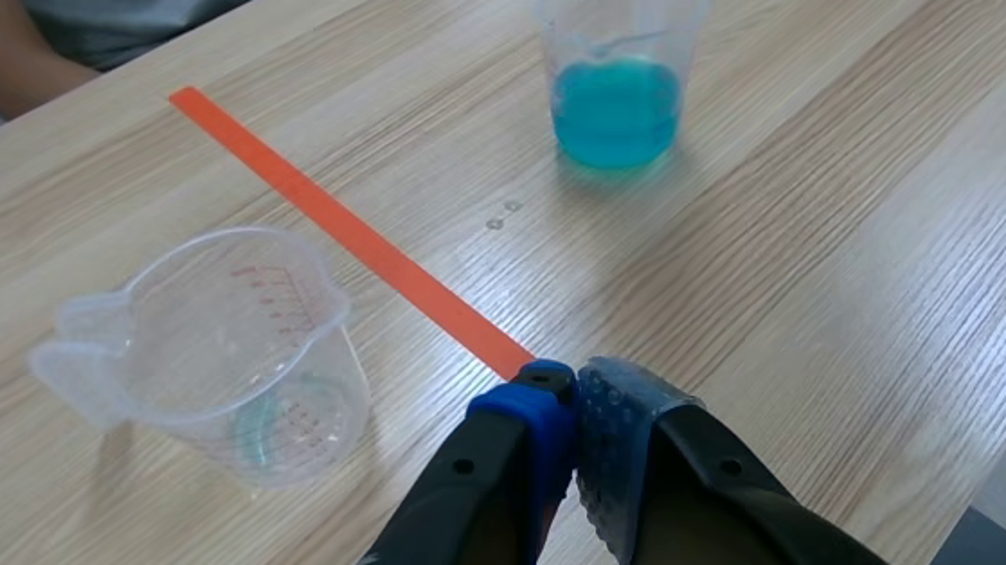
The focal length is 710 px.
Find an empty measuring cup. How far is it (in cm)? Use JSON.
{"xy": [225, 358], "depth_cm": 34.0}
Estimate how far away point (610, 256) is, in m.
0.394
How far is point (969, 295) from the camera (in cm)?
36.7
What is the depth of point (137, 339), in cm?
28.8
